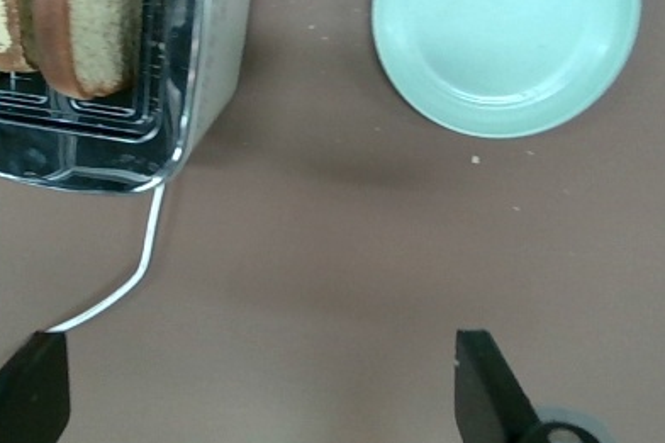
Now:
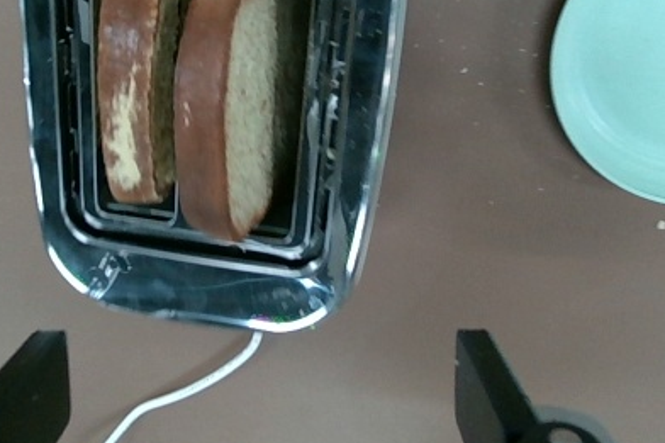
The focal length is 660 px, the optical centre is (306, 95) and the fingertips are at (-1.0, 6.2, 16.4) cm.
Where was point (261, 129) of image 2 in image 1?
[107, 21]
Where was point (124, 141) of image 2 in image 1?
out of view
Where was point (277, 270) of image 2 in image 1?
[123, 139]
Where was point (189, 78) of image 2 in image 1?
out of view
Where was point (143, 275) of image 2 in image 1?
[21, 145]
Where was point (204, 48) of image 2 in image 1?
out of view
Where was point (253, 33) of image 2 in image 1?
out of view
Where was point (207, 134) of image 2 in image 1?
[55, 3]
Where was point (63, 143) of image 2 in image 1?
out of view
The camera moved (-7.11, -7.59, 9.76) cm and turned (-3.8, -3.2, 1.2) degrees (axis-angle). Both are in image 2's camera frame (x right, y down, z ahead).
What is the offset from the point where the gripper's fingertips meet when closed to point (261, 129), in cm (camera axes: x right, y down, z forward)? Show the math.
In image 1: (107, 21)
Lens distortion: small
Corrected for the turn = (107, 21) rotated by (3.8, 3.2, -1.2) degrees = (143, -18)
Disparity in y = -18 - 129 = -147 px
Pixels from centre = -18 - 95 = -113 px
Depth = (focal length · move down - pixels from centre · move ahead) / disparity = (660 · (-7.59) - (-113) · 9.76) / (-147) = (-5009.4 - (-1102.88)) / (-147) = -3906.52 / (-147) = 26.6 cm
Right of the camera = (x - centre x) · depth / focal length = (261 - 306) · 26.6 / 660 = -1.8 cm
Down from the camera = (y - centre y) · depth / focal length = (129 - 95) · 26.6 / 660 = 1.4 cm
Offset = (right, down, depth) - fingertips = (-1.8, 1.4, 26.6) - (-1.0, 6.2, 16.4) = (-0.8, -4.8, 10.2) cm
Is that point where the fingertips would close? no
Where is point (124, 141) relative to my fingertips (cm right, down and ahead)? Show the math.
In image 1: out of view, so can't triangulate
Depth ≈ 23.2 cm
Right of the camera = (x - centre x) · depth / focal length = (124 - 306) · 23.2 / 660 = -6.4 cm
Down from the camera = (y - centre y) · depth / focal length = (141 - 95) · 23.2 / 660 = 1.6 cm
Offset = (right, down, depth) - fingertips = (-6.4, 1.6, 23.2) - (-1.0, 6.2, 16.4) = (-5.4, -4.6, 6.8) cm
Is that point where the fingertips would close? no
